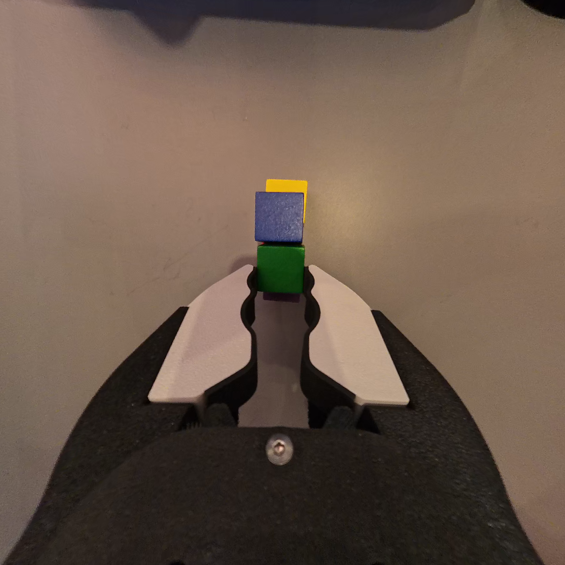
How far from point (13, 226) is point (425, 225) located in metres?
0.31

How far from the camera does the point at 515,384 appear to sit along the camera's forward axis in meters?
0.17

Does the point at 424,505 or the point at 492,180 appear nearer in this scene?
the point at 424,505

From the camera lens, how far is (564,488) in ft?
0.59

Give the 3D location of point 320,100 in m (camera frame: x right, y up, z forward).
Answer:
(0.025, 0.121, 0.157)

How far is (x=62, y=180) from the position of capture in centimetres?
18.0

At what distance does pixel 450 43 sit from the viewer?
146 millimetres

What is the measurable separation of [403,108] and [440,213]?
72 mm

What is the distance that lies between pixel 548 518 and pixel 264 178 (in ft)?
1.12

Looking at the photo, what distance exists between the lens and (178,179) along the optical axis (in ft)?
0.57

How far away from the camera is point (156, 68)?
6.41 inches

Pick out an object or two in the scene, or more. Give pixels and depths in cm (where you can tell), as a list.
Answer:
- yellow cube [287, 185]: 14.3 cm
- grey table [122, 153]: 17.4 cm
- purple cube [279, 297]

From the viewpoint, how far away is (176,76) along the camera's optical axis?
16.3 centimetres

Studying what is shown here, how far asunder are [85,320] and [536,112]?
13.89 inches

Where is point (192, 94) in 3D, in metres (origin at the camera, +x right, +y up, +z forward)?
(-0.062, 0.130, 0.163)

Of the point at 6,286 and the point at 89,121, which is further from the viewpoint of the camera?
the point at 6,286

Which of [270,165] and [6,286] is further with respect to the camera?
[6,286]

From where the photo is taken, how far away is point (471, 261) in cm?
16.4
